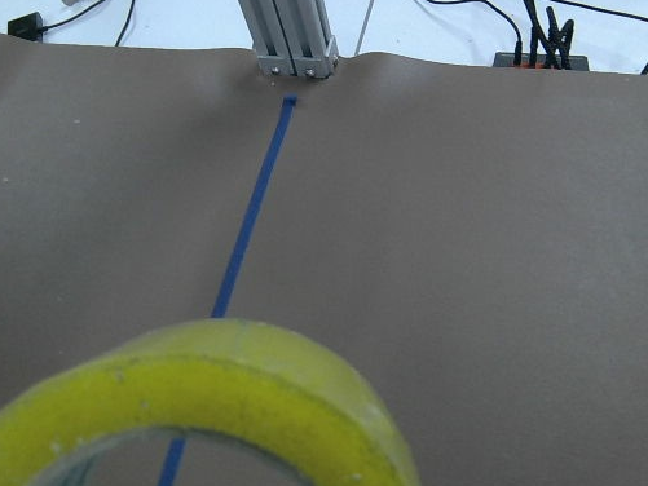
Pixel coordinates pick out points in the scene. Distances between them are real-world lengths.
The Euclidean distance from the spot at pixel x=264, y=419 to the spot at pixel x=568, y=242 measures 35.0 cm.
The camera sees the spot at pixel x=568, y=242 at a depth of 41.0 cm.
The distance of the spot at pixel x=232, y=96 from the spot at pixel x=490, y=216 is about 25.8 cm.
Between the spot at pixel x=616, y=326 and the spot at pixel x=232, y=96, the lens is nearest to the spot at pixel x=616, y=326.
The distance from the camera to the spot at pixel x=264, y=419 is 11.2 cm.
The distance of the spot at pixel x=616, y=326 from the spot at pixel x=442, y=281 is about 11.3 cm.
